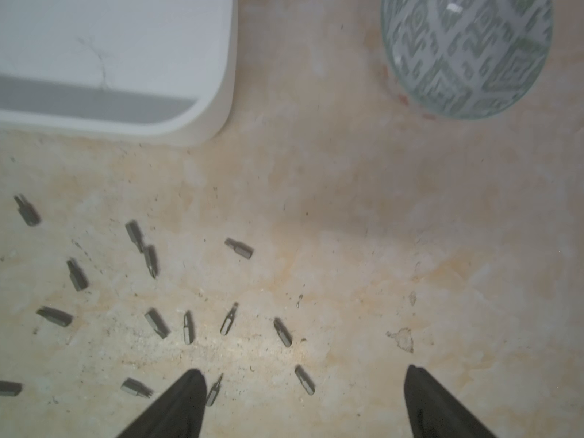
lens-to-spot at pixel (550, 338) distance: 0.215 m.
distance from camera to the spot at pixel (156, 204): 0.214 m.
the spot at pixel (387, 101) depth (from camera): 0.213 m.
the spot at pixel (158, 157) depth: 0.213 m.
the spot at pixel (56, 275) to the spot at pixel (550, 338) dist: 0.446 m.
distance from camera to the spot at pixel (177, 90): 0.211 m.
